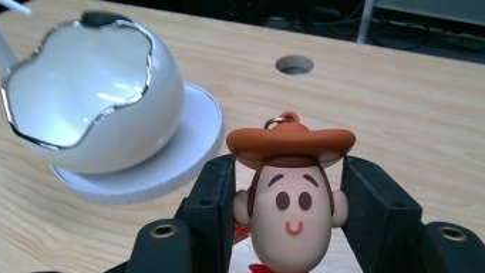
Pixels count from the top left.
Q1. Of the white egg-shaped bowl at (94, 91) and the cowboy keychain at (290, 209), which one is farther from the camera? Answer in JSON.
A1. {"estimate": "white egg-shaped bowl"}

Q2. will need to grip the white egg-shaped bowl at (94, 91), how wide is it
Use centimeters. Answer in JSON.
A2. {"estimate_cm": 12.2}

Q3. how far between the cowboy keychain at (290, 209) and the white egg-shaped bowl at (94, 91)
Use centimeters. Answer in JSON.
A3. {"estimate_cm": 28.3}

